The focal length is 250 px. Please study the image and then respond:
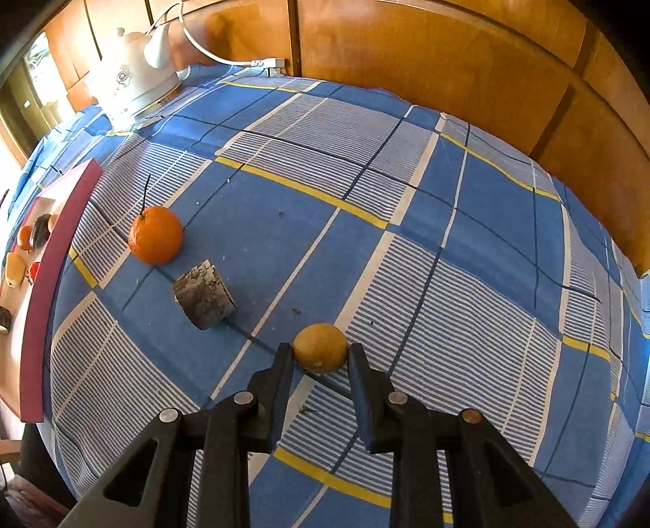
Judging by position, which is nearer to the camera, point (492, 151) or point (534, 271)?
point (534, 271)

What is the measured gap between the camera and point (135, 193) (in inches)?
7.30

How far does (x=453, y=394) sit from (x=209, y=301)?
14.6 centimetres

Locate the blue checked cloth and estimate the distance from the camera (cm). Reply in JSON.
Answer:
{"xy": [406, 243], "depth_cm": 16.1}

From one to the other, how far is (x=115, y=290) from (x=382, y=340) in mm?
195

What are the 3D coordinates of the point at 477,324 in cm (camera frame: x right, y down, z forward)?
(10.3, 2.7, 13.8)

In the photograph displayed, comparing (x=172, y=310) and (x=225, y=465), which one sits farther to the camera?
(x=172, y=310)

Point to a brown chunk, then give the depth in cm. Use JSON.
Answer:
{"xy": [204, 299], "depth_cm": 11.7}

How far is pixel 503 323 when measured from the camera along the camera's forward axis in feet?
0.452

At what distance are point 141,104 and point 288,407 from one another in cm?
46.3

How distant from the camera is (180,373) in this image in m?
0.126

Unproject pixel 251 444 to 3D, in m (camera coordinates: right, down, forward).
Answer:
(-0.021, 0.048, 0.062)

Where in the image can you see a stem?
[144, 198]

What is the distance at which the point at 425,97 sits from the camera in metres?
0.252

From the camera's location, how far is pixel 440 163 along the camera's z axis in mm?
196

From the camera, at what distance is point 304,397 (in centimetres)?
12.4

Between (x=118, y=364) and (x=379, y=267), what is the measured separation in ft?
0.627

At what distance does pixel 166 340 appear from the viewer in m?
0.134

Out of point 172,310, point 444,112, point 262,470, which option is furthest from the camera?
point 444,112

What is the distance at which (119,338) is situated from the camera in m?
0.131

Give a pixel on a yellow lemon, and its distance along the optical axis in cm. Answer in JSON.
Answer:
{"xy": [321, 347], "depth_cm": 11.2}
